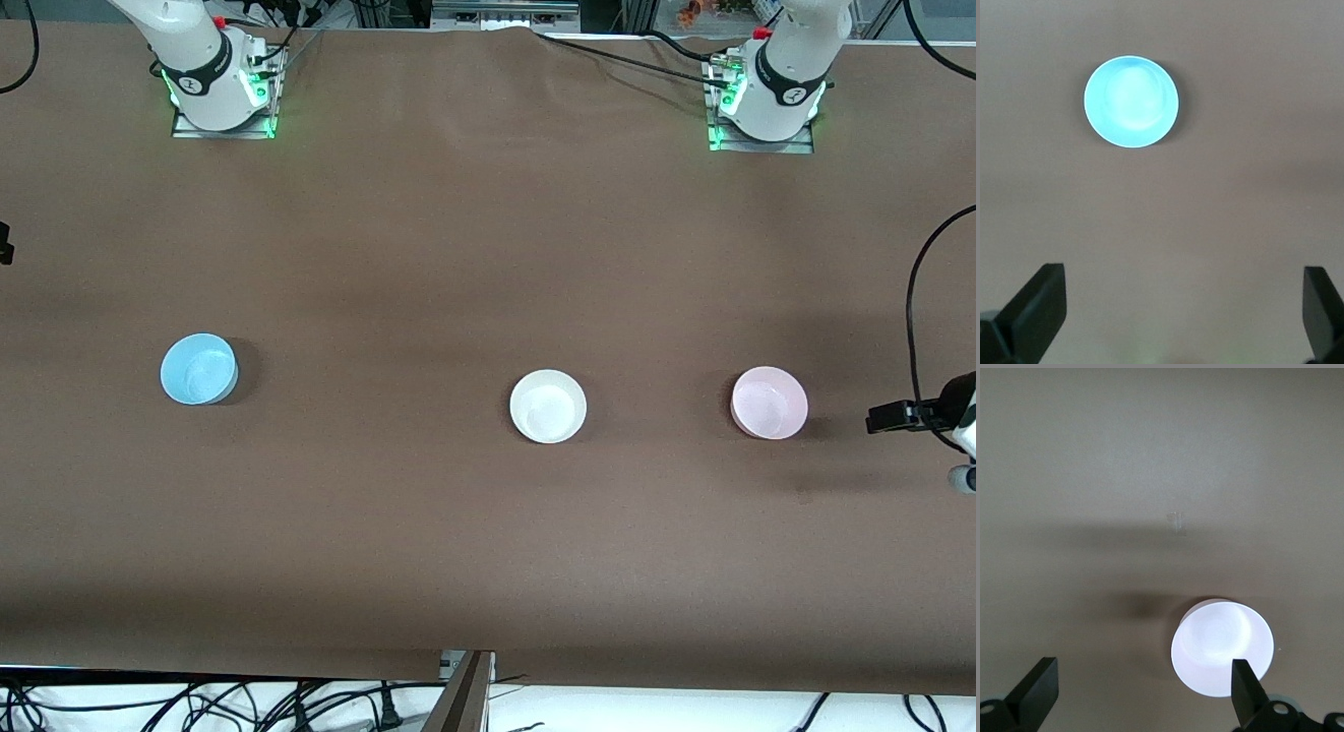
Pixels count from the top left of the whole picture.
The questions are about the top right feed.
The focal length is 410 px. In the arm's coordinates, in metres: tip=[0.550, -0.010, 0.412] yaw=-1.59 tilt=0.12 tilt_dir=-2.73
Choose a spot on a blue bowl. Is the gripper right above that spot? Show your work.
Blue bowl: at (1130, 102)
Spot straight below the gripper: (1189, 106)
Gap right in the picture ≈ -0.080 m
Gap up in the picture ≈ 0.006 m
Picture right, in the arm's axes = (cos(yaw), sin(yaw)) = (cos(-1.59), sin(-1.59)) = (-0.019, -1.000)
Picture up, in the arm's axes = (-sin(yaw), cos(yaw)) = (1.000, -0.019)
Move = gap right * picture right + gap up * picture up = -0.080 * (-0.019, -1.000) + 0.006 * (1.000, -0.019) = (0.008, 0.080) m
New position = tip + move = (0.550, -0.010) + (0.008, 0.080) = (0.558, 0.070) m
Distance to move = sqrt(0.008^2 + 0.080^2) = 0.080 m
Lined up (within 0.02 m)? 0.080 >= 0.02, so no
